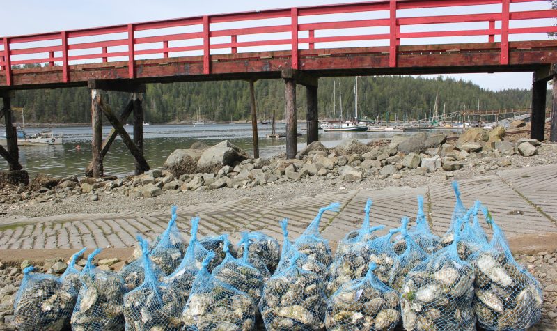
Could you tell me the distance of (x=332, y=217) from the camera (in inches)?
274

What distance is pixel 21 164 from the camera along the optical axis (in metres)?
31.3

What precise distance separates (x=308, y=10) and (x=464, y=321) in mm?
11087

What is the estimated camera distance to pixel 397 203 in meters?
7.61

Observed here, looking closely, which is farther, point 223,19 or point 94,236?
point 223,19

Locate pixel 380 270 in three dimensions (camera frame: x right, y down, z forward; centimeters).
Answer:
(87, 89, 385)

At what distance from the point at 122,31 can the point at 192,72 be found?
2.88 meters

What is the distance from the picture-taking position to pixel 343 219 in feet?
22.2

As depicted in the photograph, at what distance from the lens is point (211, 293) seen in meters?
3.55

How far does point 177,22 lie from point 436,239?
1211 cm

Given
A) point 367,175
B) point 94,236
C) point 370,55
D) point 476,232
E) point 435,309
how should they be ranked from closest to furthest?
point 435,309 → point 476,232 → point 94,236 → point 367,175 → point 370,55

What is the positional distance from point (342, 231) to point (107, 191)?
29.5ft

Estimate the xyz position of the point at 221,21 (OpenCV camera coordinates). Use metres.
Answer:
(-1.76, -4.40, 13.82)

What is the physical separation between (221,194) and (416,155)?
479cm

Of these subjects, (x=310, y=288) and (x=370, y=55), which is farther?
(x=370, y=55)

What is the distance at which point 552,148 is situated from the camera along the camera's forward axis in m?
10.5

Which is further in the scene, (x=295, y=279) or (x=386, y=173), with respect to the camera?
(x=386, y=173)

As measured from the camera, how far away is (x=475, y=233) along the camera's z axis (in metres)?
4.09

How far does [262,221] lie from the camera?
7.10m

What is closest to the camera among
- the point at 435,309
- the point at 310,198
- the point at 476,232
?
the point at 435,309

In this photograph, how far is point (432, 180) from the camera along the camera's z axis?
9.41 metres

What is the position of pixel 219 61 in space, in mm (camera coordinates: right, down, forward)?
(-1849, -3261, 14156)

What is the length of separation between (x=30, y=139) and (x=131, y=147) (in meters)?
43.1
